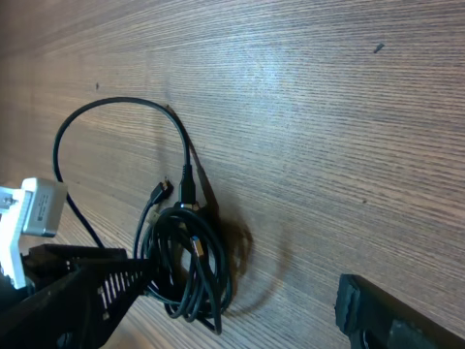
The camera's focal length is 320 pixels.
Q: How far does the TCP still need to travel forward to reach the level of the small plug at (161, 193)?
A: 22.5 cm.
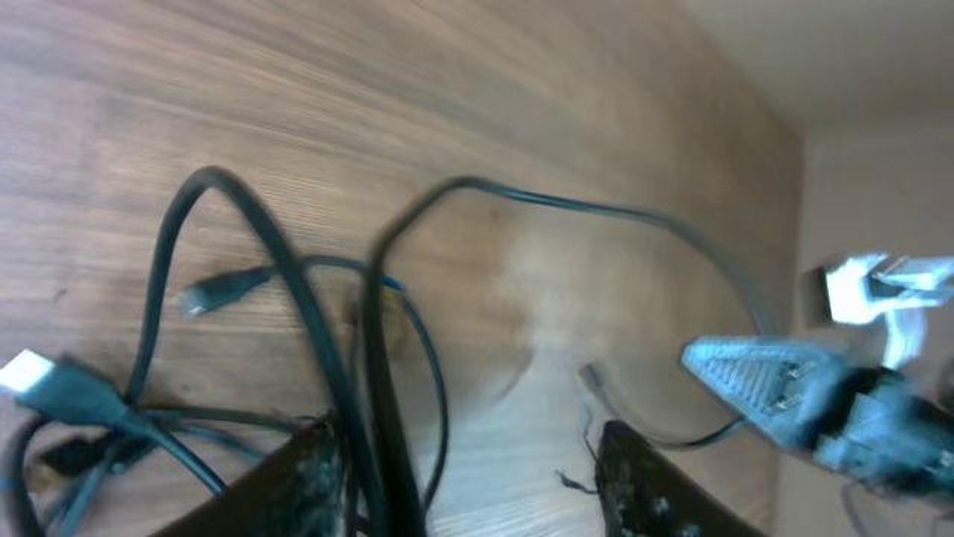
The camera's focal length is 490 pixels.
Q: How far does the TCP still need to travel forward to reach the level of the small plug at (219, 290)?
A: 14.3 cm.
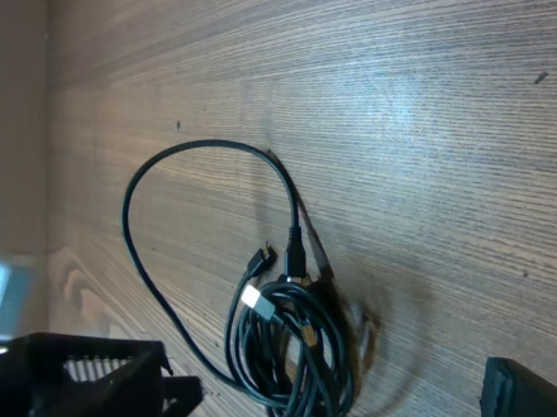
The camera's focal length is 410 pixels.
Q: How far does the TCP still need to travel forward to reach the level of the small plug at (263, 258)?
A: 22.7 cm.
